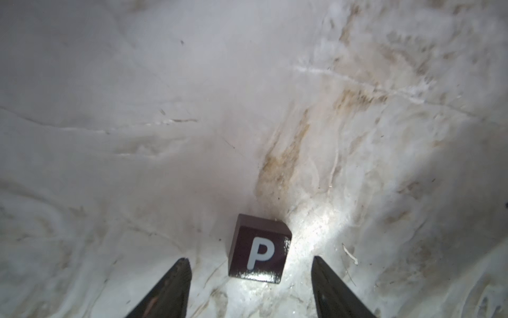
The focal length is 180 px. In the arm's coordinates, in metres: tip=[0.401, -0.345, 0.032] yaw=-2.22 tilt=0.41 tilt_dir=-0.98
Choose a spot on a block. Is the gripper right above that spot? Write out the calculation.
Block: pixel (262, 237)
Going straight down, the gripper lands at: (250, 262)
Gap right in the image ~ 0.006 m
Gap up in the image ~ 0.013 m
Image right, in the arm's axes = (cos(yaw), sin(yaw)) = (cos(-2.22), sin(-2.22)) = (-0.605, -0.797)
Image up, in the arm's axes = (-sin(yaw), cos(yaw)) = (0.797, -0.605)
Move = gap right * image right + gap up * image up = 0.006 * (-0.605, -0.797) + 0.013 * (0.797, -0.605) = (0.007, -0.013) m
Goal = tip + move = (0.401, -0.345) + (0.007, -0.013) = (0.408, -0.358) m
Length of the move = sqrt(0.007**2 + (-0.013)**2) = 0.015 m
Lined up (within 0.02 m)? 0.015 < 0.02, so yes
